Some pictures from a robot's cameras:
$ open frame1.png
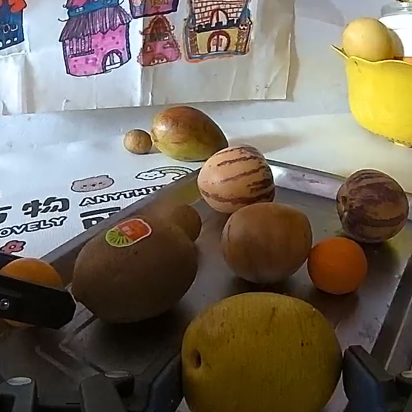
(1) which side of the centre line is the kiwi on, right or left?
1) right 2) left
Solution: 2) left
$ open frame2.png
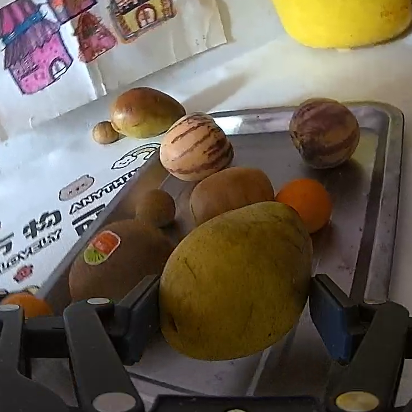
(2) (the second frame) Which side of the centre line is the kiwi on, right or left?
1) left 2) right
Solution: 1) left
